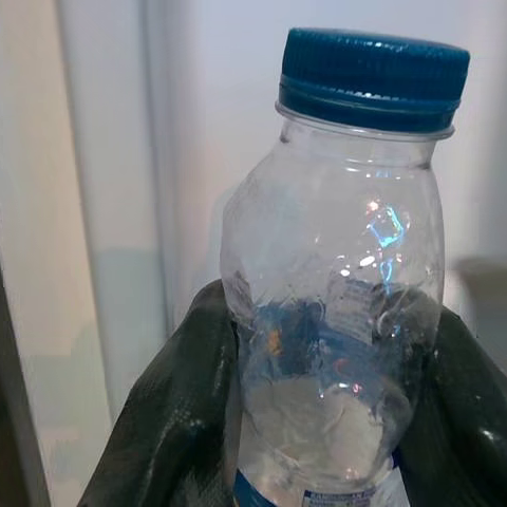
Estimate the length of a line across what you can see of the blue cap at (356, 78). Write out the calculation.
True span ≈ 2.9 cm
Endpoints: (281, 67), (461, 94)
Span in the image = √((461 − 281)² + (94 − 67)²) = 182 px
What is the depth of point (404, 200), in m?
0.074
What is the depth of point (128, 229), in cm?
12.2
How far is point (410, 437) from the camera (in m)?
0.075
